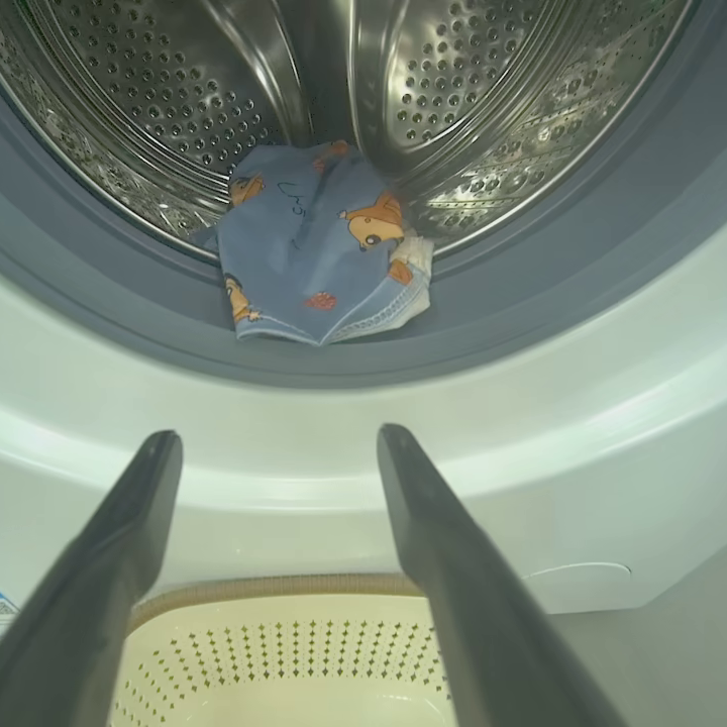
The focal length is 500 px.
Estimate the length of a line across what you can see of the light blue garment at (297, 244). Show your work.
Actual size ≈ 9.5 cm
Edges: (218, 249), (403, 239)
Apparent size = √((403 − 218)² + (249 − 239)²) = 185 px
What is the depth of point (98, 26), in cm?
39.7
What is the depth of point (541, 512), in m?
0.266
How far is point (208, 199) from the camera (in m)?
0.478
